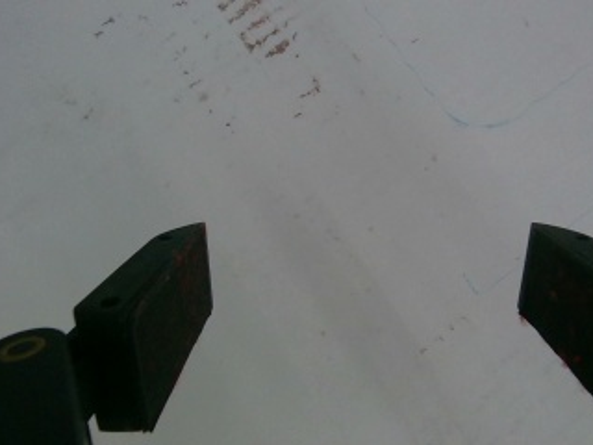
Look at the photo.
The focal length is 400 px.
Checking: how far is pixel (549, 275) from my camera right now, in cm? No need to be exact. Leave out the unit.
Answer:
8
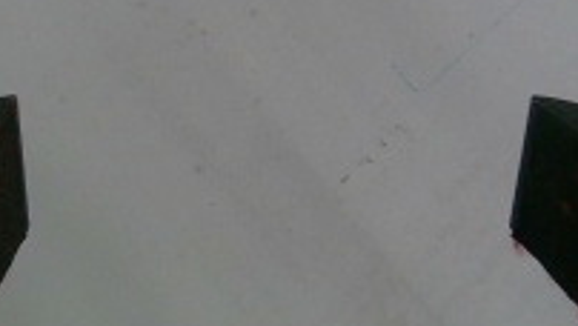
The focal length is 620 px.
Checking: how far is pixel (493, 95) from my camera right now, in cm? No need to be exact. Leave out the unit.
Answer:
29
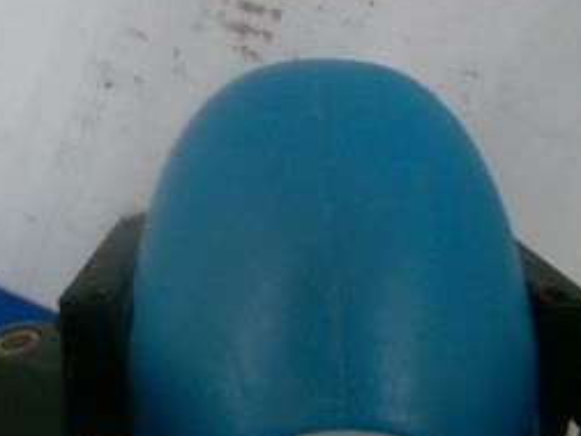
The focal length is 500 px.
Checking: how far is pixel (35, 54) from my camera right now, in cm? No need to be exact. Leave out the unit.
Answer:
26
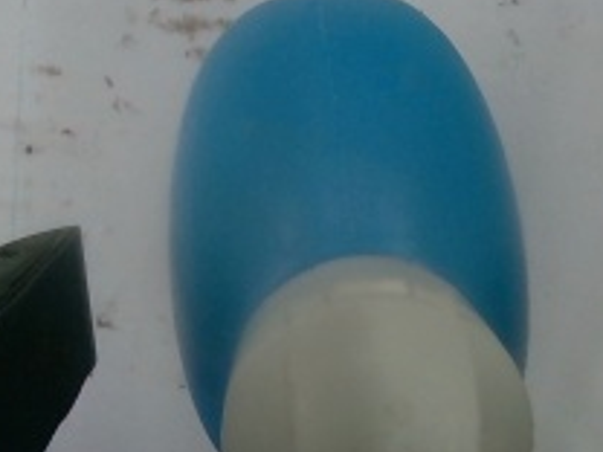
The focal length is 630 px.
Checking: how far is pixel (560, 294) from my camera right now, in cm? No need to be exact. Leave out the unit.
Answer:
26
